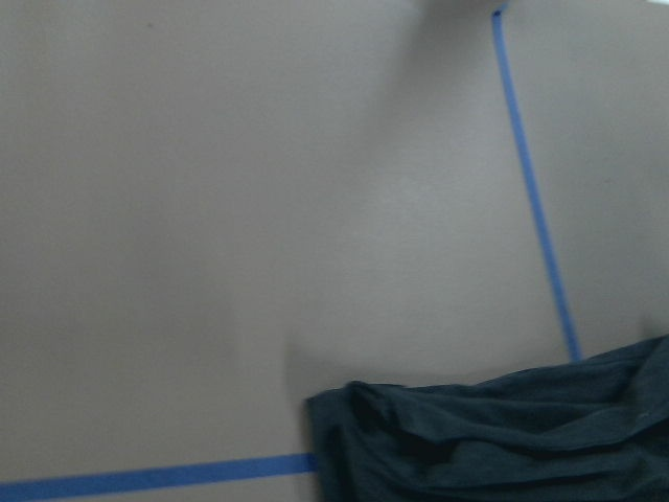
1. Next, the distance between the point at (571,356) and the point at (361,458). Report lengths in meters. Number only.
0.166
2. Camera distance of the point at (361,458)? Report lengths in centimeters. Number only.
26.7
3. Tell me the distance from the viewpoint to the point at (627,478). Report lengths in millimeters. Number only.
299
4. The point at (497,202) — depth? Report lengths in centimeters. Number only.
35.8
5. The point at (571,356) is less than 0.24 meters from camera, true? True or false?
False
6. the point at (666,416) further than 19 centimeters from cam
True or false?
True
